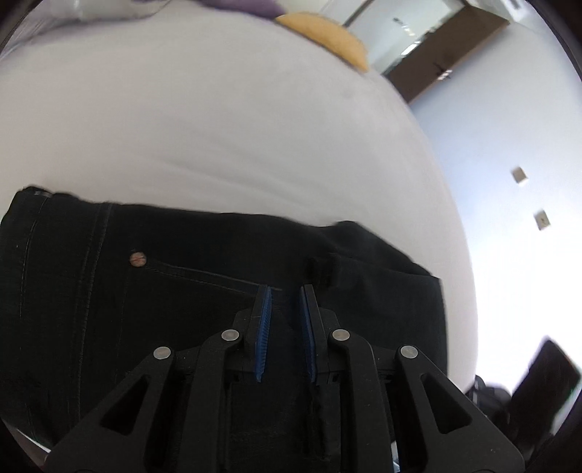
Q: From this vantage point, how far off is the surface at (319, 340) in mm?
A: About 79mm
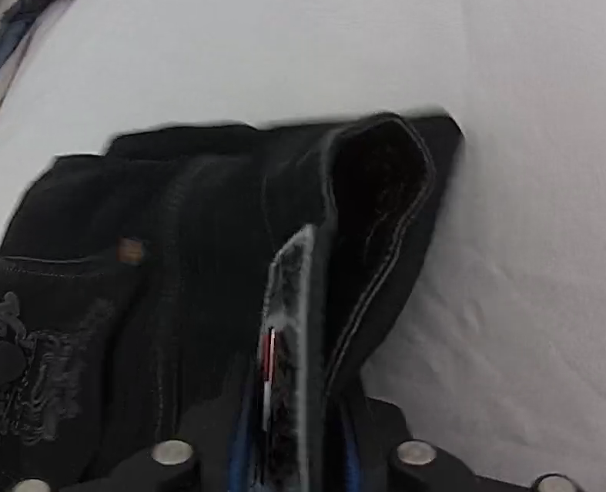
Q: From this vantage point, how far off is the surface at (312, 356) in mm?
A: About 98mm
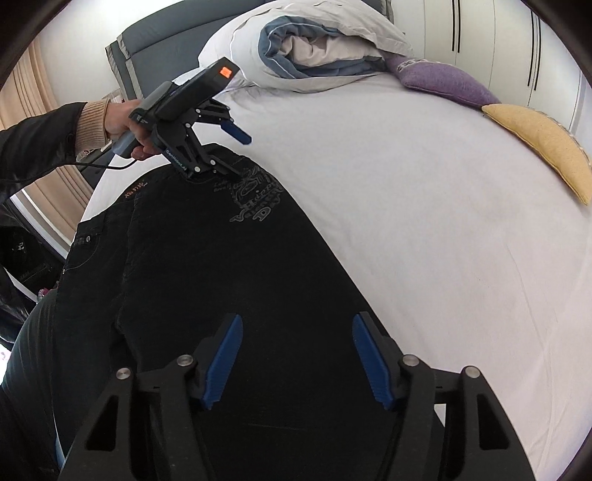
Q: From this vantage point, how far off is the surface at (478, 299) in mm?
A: About 158mm
